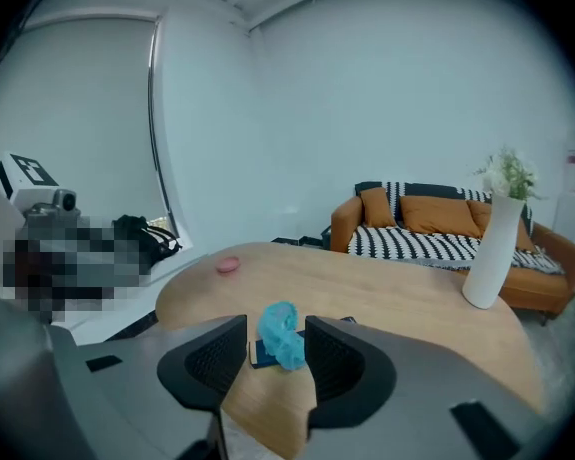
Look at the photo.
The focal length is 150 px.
**Question:** Could you check which is nearer to the camera, the spot at pixel <188, 200> or the spot at pixel <295, 309>?
**Answer:** Should be the spot at pixel <295, 309>.

**Question:** What's the z-distance of the spot at pixel <315, 243> from the camera?
**Answer:** Roughly 157.5 cm from the viewpoint.

**Question:** Could you figure out which of the spot at pixel <401, 181> and the spot at pixel <297, 376> is farther away?
**Answer:** The more distant is the spot at pixel <401, 181>.

**Question:** Is the spot at pixel <196, 226> farther from the camera than the spot at pixel <296, 133>, or is it the other way around?
**Answer:** The spot at pixel <296, 133>, by depth.

